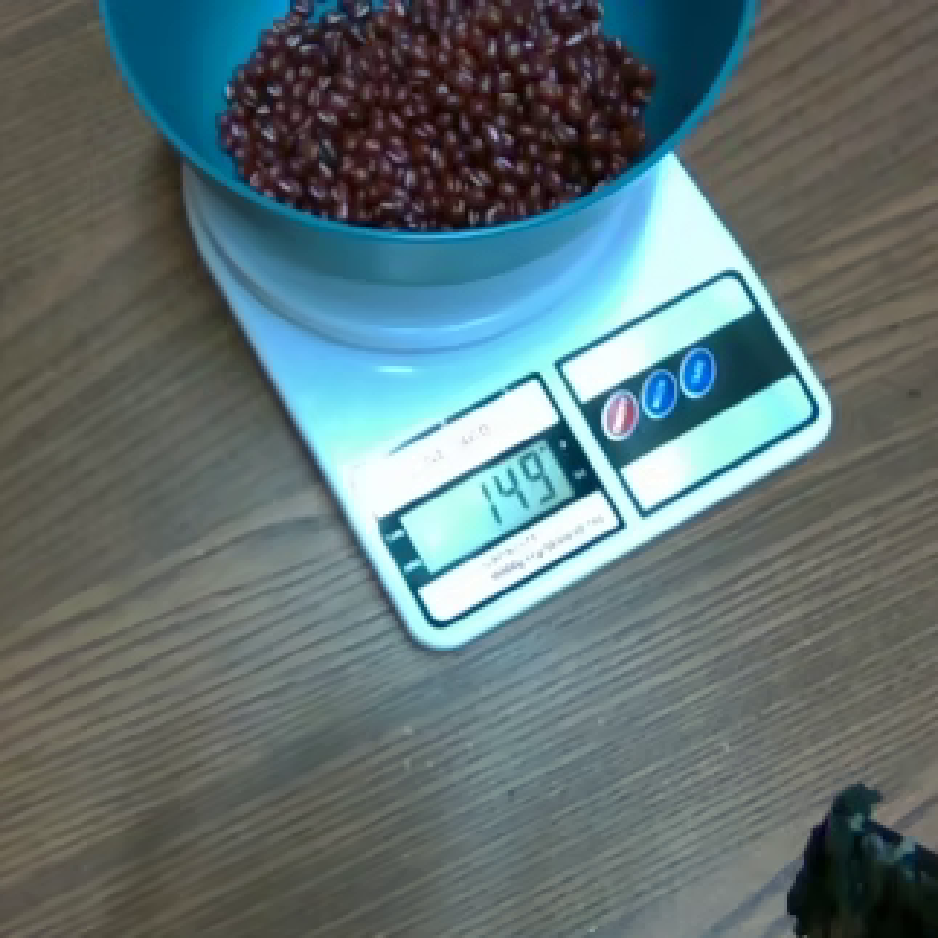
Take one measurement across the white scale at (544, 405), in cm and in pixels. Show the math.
Actual span ~ 15.1 cm
Opposite edges: (296, 422), (704, 199)
Apparent span = sqrt((704 - 296)**2 + (422 - 199)**2) = 465 px
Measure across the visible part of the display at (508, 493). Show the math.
Actual span ~ 5.2 cm
Opposite edges: (413, 545), (561, 465)
Apparent span = sqrt((561 - 413)**2 + (545 - 465)**2) = 168 px
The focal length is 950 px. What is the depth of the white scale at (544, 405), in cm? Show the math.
Depth = focal length * actual span / apparent span = 950 * 15.1 / 465 = 30.8 cm
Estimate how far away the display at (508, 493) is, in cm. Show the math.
Depth = focal length * actual span / apparent span = 950 * 5.2 / 168 = 29.4 cm
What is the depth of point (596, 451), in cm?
29.4
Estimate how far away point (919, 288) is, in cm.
32.1
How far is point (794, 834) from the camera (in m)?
0.285
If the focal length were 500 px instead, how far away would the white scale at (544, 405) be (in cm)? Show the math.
Depth = focal length * actual span / apparent span = 500 * 15.1 / 465 = 16.2 cm
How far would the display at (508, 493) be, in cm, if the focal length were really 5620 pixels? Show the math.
Depth = focal length * actual span / apparent span = 5620 * 5.2 / 168 = 174.0 cm
